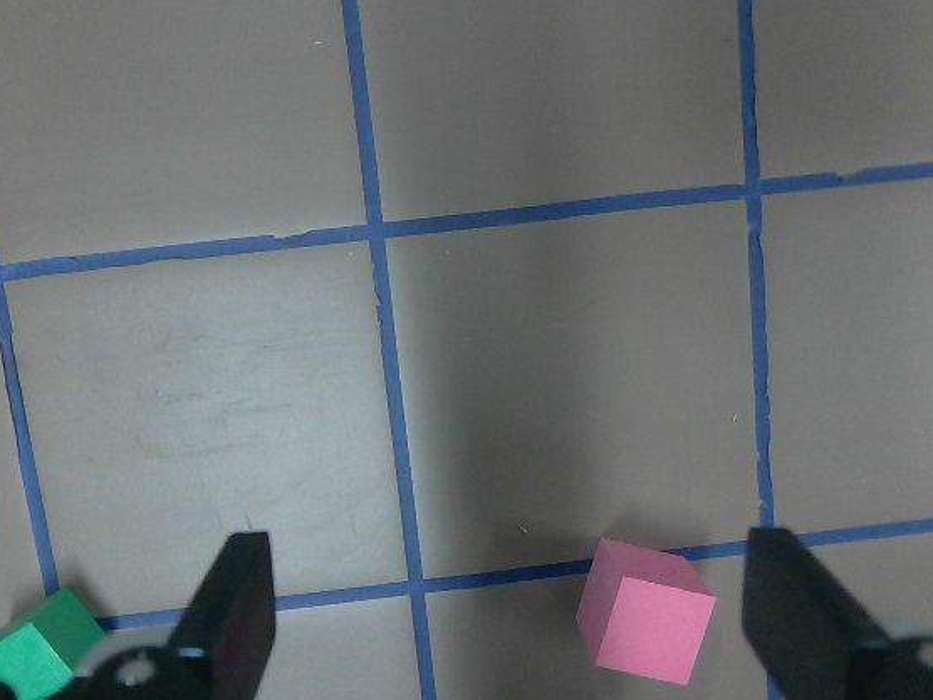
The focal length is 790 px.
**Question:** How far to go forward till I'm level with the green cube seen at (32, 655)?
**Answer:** 27.2 cm

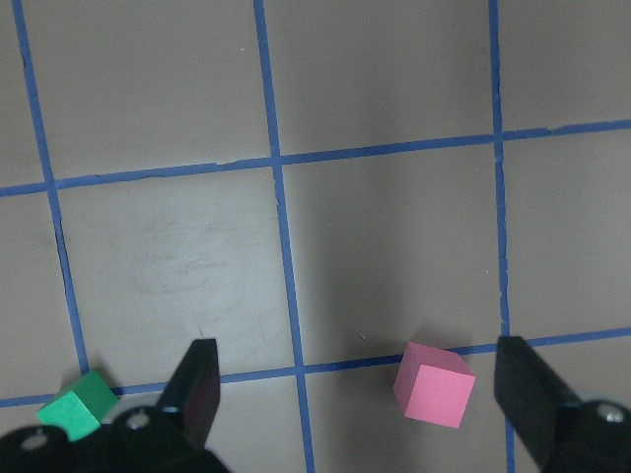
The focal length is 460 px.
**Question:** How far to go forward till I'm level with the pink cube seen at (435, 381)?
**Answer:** 28.7 cm

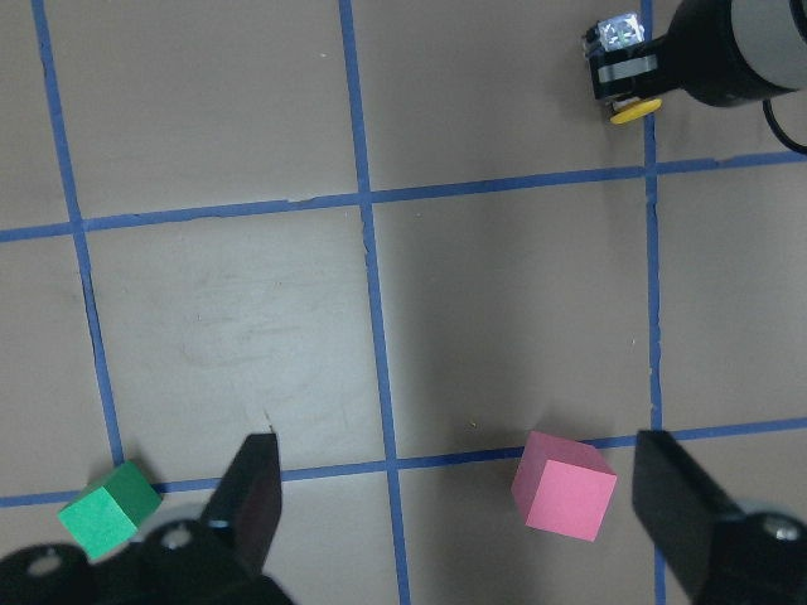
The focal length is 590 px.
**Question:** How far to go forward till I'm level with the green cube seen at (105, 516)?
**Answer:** 27.6 cm

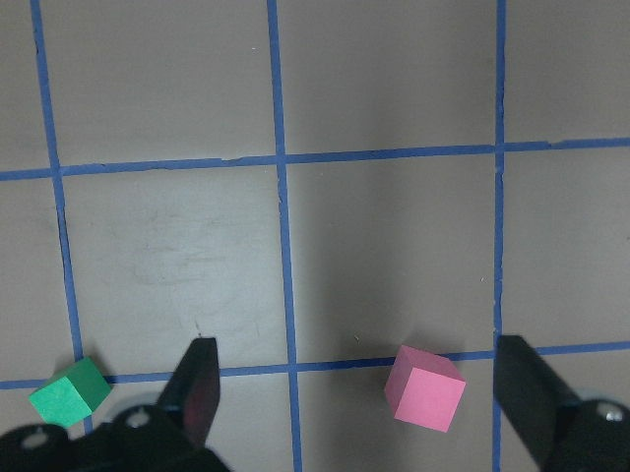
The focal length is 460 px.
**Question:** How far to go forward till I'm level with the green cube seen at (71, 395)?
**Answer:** 27.5 cm

